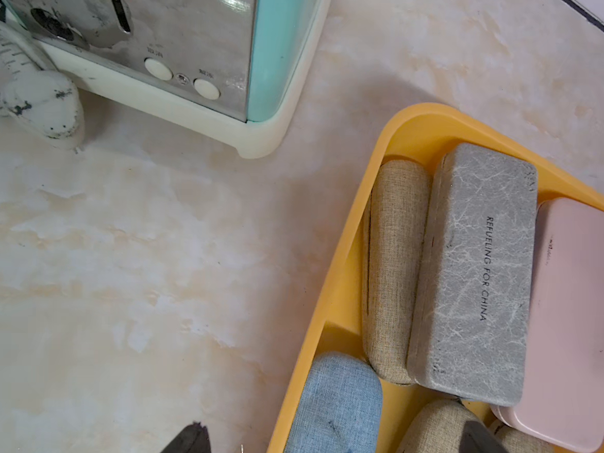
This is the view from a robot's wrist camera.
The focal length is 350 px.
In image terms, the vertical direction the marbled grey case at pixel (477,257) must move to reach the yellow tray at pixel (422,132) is up.
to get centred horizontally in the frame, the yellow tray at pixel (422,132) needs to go left.
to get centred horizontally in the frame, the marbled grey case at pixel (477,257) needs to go left.
